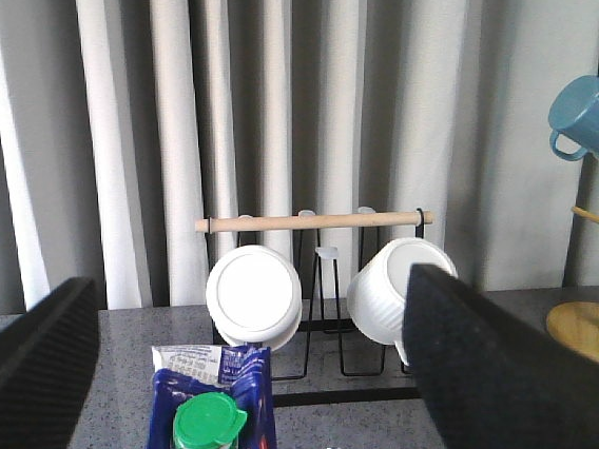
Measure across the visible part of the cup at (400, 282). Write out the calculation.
Real size ≈ 11.4 cm
Opposite edges: (370, 339), (424, 241)
Size in pixels = √((424 - 370)² + (339 - 241)²) = 112 px
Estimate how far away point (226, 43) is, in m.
0.58
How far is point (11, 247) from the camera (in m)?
0.71
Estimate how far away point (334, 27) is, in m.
0.59
